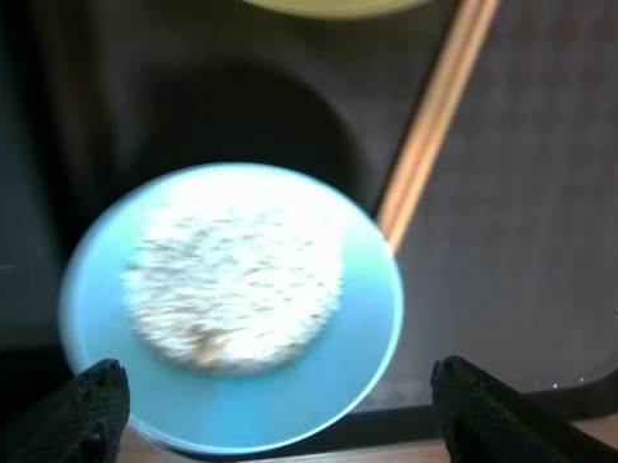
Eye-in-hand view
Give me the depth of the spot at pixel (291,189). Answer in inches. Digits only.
6.4

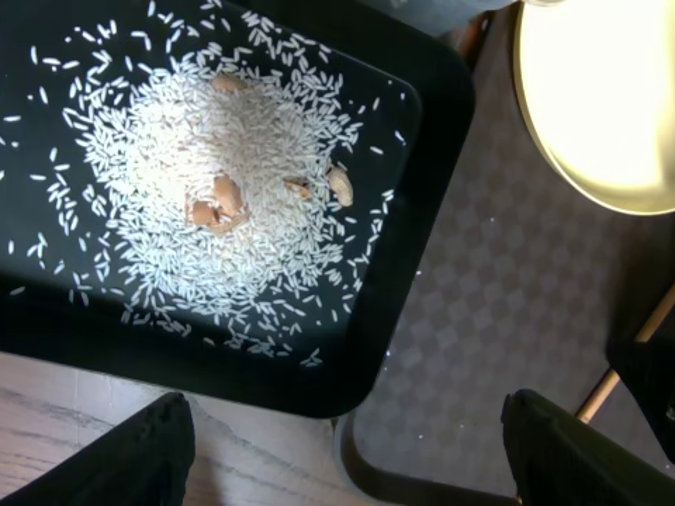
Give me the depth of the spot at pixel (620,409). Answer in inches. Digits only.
12.4

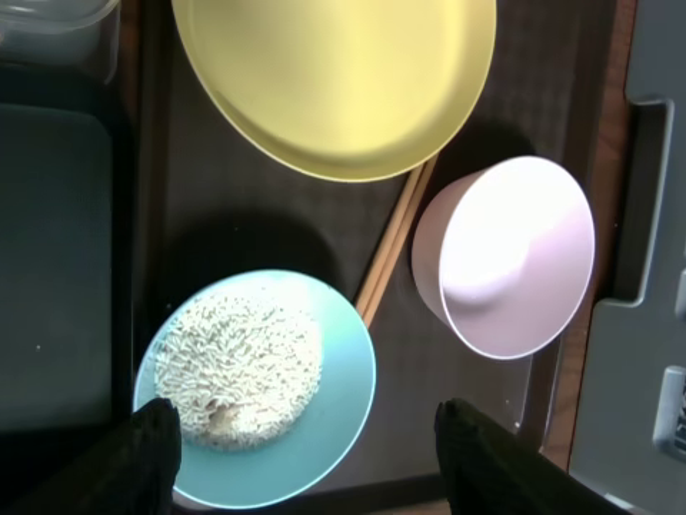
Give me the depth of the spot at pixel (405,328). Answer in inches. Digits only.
12.2

